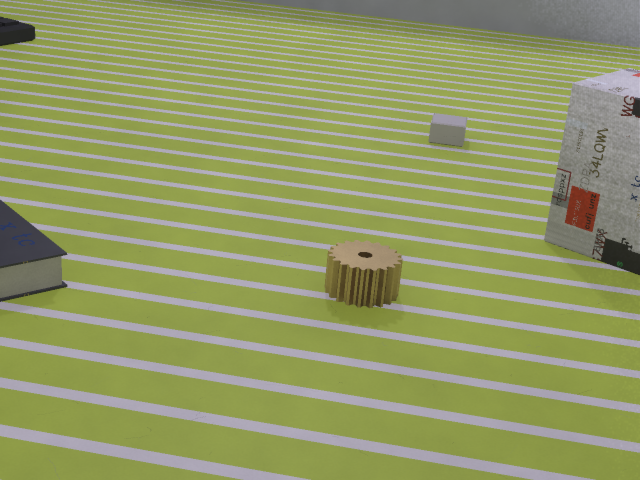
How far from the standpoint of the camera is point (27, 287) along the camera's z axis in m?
0.449

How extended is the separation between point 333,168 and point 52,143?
17.8 centimetres

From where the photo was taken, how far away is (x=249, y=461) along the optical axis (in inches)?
13.76

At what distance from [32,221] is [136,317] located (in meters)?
0.120

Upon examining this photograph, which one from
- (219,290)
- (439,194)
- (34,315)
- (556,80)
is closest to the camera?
(34,315)

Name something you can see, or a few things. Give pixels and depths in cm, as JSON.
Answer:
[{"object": "gear", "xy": [363, 273], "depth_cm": 46.0}]

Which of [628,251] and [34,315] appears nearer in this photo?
[34,315]

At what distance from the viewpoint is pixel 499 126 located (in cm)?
77.4

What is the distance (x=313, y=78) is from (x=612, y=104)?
1.266ft

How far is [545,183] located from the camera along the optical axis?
65.6 cm

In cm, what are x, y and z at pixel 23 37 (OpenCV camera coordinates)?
(-25.9, -17.7, 89.2)

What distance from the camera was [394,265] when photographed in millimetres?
469

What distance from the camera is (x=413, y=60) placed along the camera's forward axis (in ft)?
3.160

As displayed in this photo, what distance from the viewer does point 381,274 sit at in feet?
1.519

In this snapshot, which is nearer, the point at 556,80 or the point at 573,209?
the point at 573,209

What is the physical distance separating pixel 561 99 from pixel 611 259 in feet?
1.185

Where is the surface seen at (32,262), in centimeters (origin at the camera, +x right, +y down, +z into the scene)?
(-12.6, 1.0, 44.7)

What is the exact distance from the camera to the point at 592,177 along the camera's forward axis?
1.749 feet
